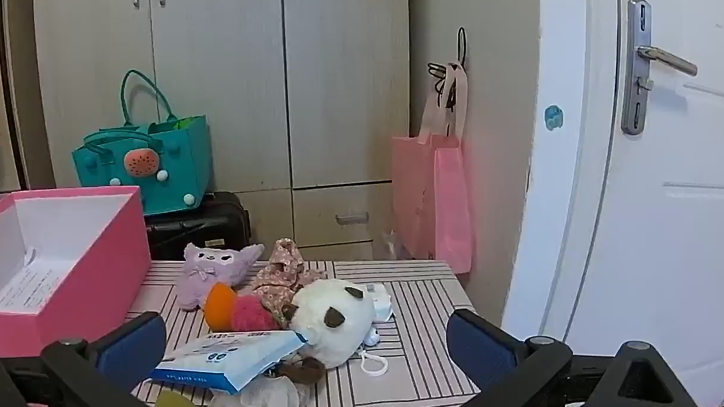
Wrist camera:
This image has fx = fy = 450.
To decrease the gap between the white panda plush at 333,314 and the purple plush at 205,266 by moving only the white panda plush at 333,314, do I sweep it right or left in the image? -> Left
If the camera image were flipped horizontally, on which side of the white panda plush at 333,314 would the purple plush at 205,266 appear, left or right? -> Right
